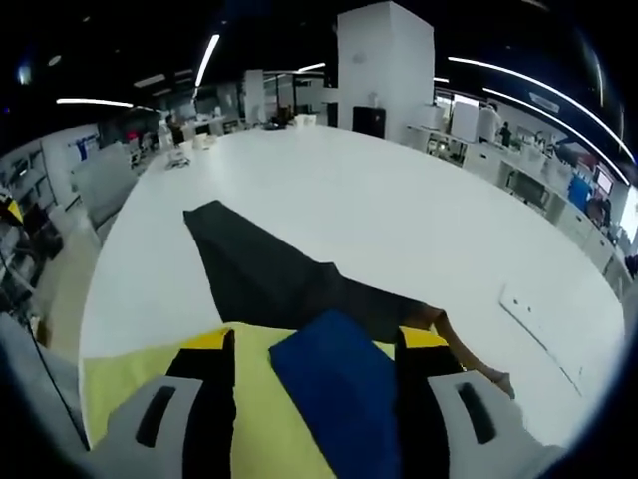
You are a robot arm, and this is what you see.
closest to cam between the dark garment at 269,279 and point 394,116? dark garment at 269,279
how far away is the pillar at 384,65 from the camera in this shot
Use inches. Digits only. 70.4
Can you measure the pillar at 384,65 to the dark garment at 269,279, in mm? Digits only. 2800
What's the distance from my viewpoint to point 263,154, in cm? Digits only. 72.2
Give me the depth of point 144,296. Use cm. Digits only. 21.8
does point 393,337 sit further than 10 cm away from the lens Yes.
